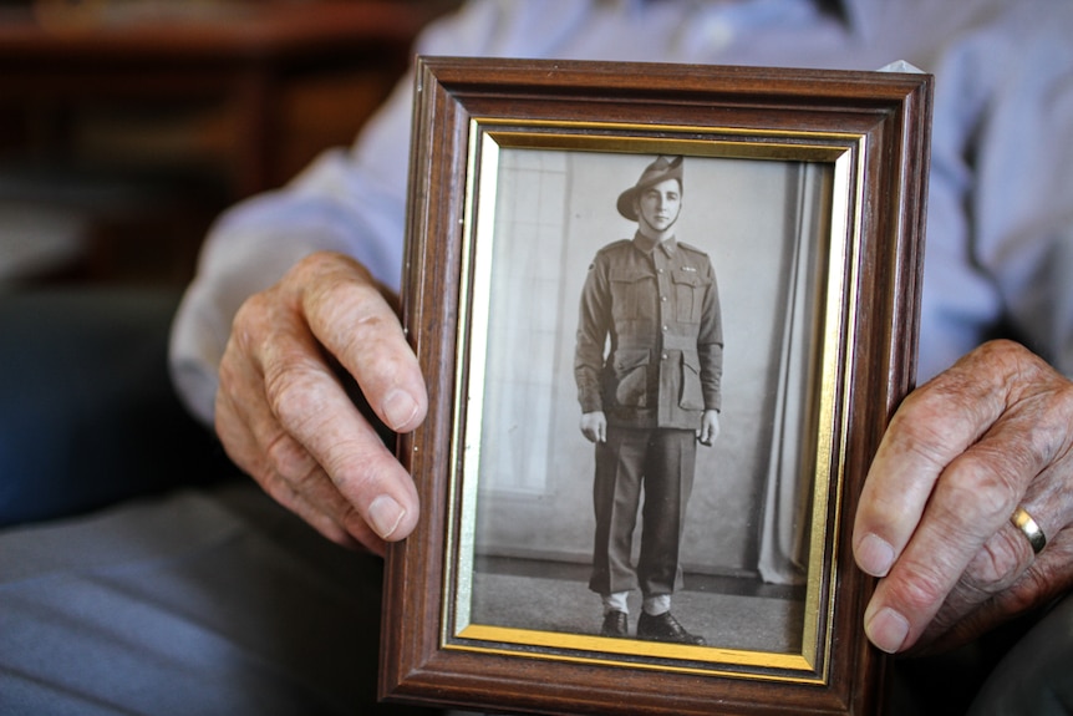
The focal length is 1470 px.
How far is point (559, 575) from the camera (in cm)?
52.7
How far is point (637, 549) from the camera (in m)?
0.521
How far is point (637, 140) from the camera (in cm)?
51.2
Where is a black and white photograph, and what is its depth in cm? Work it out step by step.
Location: (645, 397)
Endpoints: (637, 636), (656, 155)
Span in the image = √((656 − 637)² + (636 − 155)²) = 481 px
Real span ≈ 17.0 cm
Depth = focal length × real span ÷ span in the image = 1470 × 17.0 ÷ 481 = 52.0 cm
